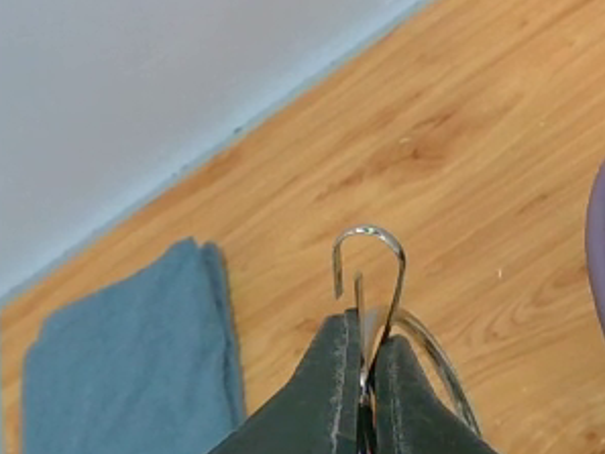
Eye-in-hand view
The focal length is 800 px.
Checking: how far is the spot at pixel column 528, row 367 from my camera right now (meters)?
0.475m

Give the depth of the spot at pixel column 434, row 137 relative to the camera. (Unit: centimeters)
62.5cm

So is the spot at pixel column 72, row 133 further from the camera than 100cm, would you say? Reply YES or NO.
NO

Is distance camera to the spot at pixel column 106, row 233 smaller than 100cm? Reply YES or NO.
YES

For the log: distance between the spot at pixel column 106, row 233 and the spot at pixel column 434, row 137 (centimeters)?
34.2cm

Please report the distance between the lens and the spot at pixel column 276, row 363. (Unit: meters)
0.583m

